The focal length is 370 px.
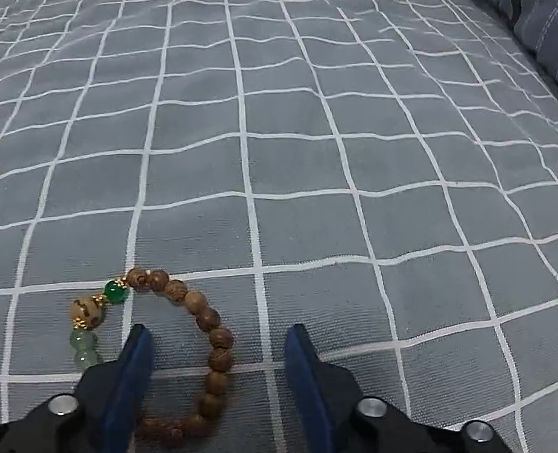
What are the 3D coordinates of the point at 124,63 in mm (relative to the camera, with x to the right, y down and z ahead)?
(-101, -113, 221)

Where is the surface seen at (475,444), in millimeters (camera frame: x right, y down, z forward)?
(44, 45, 62)

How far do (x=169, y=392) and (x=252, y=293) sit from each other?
0.047 metres

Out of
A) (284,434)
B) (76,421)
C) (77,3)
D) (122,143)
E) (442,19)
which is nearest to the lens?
(76,421)

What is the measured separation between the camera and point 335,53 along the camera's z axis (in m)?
0.243

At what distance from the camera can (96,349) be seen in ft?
0.376

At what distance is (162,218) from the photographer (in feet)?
0.494

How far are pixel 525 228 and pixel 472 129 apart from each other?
76 millimetres

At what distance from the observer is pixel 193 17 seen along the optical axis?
263 mm

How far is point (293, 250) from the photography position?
0.148 m

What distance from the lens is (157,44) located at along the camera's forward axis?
237 mm

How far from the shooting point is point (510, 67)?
28.3cm

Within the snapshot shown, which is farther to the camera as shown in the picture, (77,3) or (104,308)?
(77,3)

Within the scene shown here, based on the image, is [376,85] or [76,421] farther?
[376,85]

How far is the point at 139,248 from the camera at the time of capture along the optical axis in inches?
5.55

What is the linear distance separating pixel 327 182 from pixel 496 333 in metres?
0.101

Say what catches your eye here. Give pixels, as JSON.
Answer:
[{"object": "brown wooden bracelet", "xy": [176, 357]}]

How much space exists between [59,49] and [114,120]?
0.406ft
